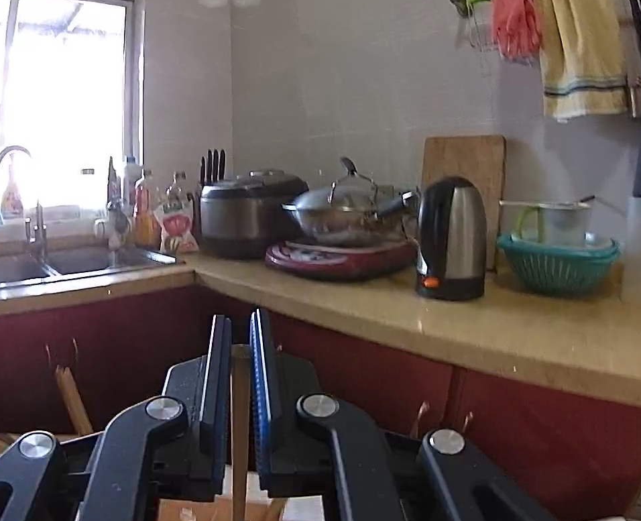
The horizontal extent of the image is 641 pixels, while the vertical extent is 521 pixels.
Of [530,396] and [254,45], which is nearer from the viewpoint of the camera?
[530,396]

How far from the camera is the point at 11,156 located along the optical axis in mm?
1074

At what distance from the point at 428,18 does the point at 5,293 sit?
4.565 feet

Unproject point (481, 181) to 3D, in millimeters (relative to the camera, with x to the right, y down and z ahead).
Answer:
(452, -205, 1059)

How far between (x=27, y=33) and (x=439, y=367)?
1.74 meters

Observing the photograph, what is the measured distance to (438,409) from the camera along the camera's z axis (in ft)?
2.06

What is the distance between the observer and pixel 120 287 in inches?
35.16

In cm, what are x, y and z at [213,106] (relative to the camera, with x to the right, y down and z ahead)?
(-46.5, -69.0, 170.7)

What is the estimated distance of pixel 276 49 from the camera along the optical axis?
1.55 m

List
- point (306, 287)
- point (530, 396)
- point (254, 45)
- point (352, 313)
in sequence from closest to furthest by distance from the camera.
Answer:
point (530, 396) < point (352, 313) < point (306, 287) < point (254, 45)

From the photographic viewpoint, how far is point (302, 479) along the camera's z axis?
2.81 inches

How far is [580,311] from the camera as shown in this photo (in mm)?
682

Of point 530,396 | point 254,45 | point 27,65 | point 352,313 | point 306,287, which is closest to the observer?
point 530,396

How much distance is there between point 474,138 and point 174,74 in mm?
1235

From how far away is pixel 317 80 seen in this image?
4.718 feet

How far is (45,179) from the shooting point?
4.141 feet

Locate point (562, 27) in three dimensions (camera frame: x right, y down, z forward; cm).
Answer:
(62.8, -52.9, 75.5)

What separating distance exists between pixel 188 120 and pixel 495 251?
132.1 centimetres

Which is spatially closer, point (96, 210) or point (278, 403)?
point (278, 403)

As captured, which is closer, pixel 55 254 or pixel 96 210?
pixel 55 254

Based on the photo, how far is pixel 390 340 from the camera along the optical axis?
673 mm

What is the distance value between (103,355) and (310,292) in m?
0.53

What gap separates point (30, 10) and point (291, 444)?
5.959 feet
